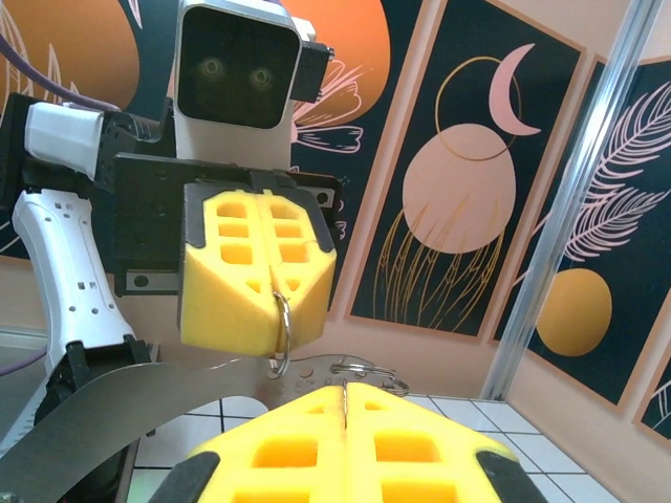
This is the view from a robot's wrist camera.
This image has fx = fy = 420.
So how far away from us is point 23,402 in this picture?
~48.4cm.

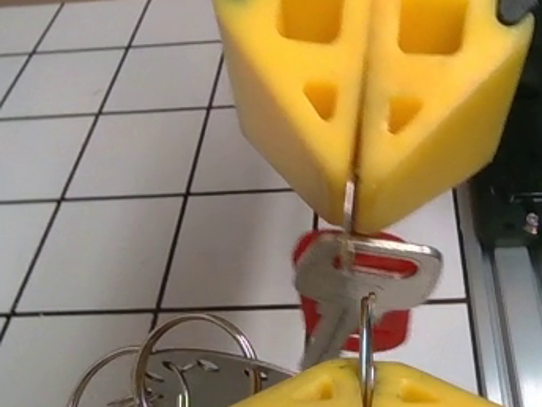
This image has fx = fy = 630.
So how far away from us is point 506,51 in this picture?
~8.9cm.

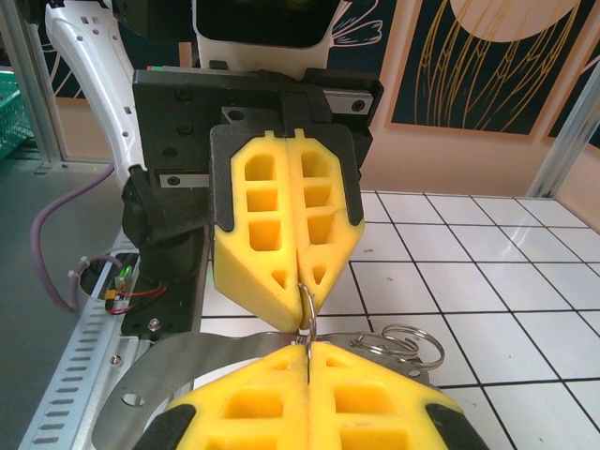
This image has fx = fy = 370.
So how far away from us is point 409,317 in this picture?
~46.0cm.

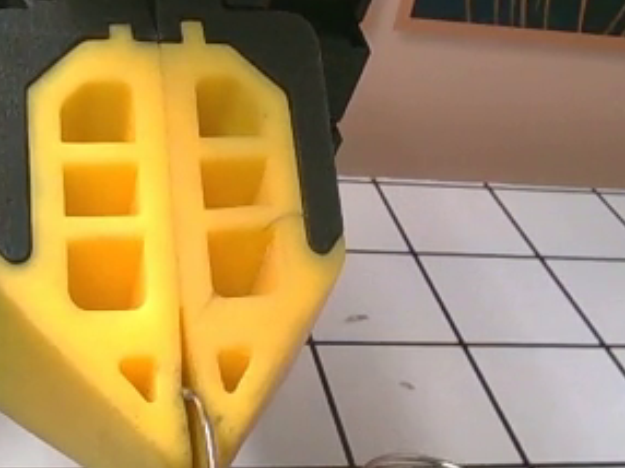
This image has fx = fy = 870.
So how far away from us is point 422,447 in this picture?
~48.0cm.

